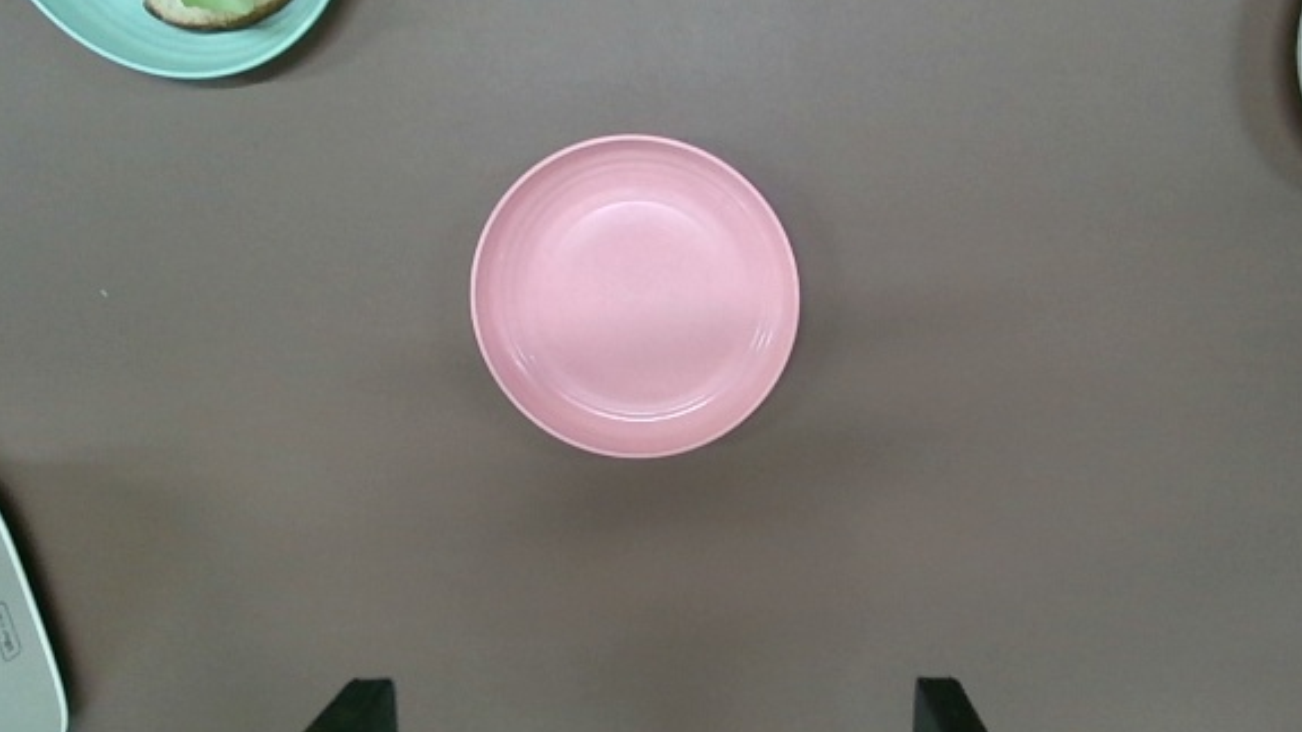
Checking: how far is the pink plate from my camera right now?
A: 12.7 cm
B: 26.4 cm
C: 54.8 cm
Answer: C
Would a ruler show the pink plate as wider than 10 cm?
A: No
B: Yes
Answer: B
